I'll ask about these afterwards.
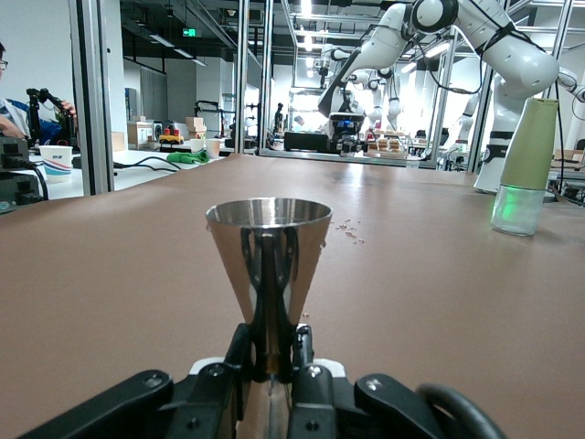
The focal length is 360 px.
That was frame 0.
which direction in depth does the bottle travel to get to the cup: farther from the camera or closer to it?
Farther.
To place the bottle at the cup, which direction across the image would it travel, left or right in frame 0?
Left.
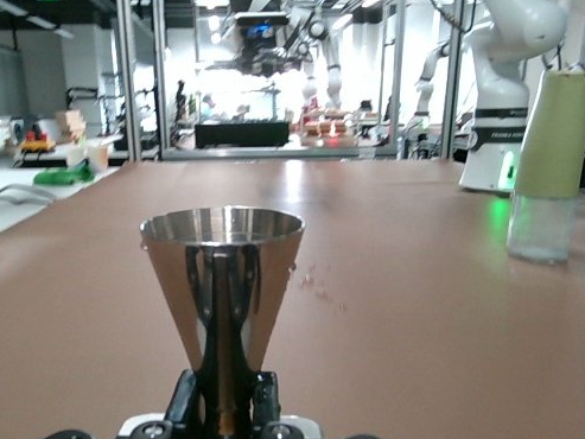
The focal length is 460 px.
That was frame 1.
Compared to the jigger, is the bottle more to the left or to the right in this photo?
Right.
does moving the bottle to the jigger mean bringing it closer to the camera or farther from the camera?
Closer.
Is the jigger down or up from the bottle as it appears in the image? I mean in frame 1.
Down.
